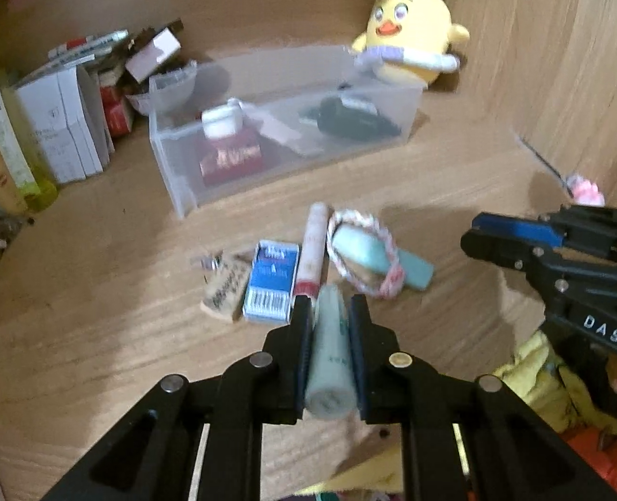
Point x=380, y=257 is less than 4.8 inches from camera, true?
no
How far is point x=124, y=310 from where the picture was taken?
about 6.9 inches
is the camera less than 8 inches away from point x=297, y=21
no
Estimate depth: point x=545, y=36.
about 8.3 inches
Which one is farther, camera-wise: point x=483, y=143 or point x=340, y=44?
point x=340, y=44
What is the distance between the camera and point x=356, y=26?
about 16.0 inches
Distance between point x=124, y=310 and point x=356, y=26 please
about 21.4 inches
